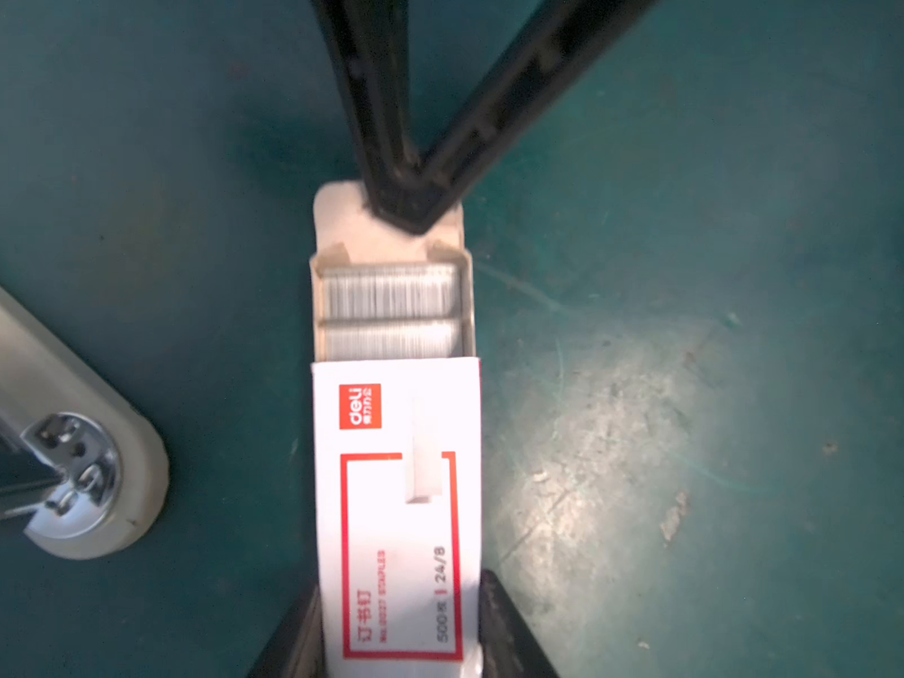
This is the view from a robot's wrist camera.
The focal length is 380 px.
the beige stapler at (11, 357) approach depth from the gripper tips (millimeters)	27
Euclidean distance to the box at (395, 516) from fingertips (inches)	1
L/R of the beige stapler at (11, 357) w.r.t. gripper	left
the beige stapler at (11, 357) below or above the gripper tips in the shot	above
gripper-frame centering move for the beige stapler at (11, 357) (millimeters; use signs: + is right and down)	-99, -44
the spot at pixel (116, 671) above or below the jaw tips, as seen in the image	below
